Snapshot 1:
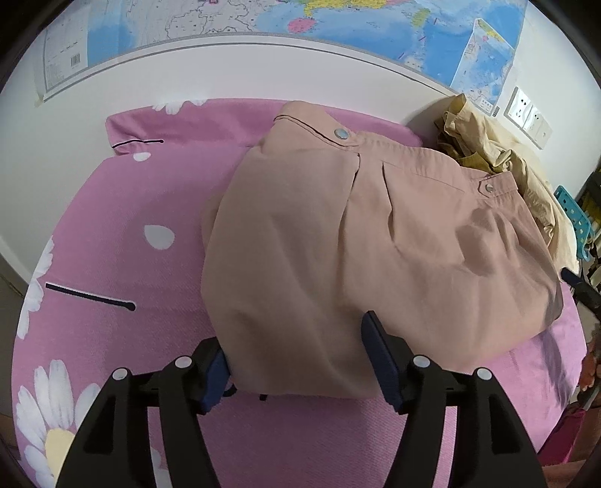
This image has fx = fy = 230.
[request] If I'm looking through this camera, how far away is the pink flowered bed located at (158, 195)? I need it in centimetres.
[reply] The range from the camera to the pink flowered bed located at (158, 195) is 19.1 cm.
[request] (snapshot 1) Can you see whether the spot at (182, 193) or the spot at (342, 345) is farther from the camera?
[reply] Of the spot at (182, 193) and the spot at (342, 345), the one sitting further away is the spot at (182, 193).
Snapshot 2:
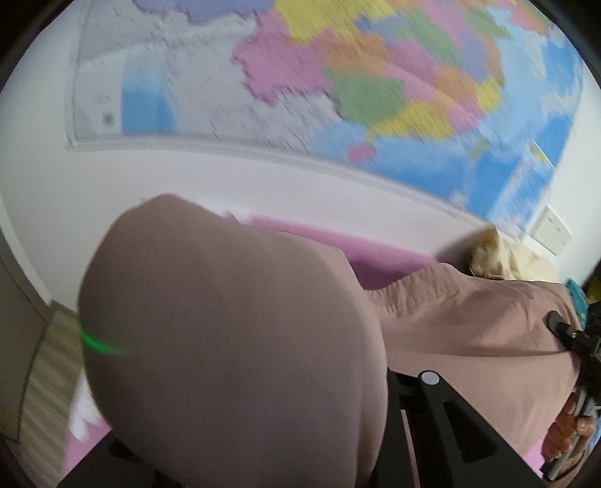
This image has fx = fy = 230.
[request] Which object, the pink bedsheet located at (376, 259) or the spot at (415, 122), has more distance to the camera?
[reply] Depth comparison of the pink bedsheet located at (376, 259) and the spot at (415, 122): the farther is the pink bedsheet located at (376, 259).
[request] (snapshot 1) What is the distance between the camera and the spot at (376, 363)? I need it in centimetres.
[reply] The spot at (376, 363) has a depth from the camera of 9.0 cm.
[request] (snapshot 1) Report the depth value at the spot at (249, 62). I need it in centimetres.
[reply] The spot at (249, 62) lies at roughly 24.1 cm from the camera.
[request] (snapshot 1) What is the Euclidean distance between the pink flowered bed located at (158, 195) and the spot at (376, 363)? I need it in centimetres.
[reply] The estimated distance from the spot at (376, 363) to the pink flowered bed located at (158, 195) is 23.1 cm.
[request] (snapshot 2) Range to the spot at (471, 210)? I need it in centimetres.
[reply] The camera's distance to the spot at (471, 210) comes out to 30.8 cm.
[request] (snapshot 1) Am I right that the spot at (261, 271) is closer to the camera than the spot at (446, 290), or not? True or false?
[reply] True.
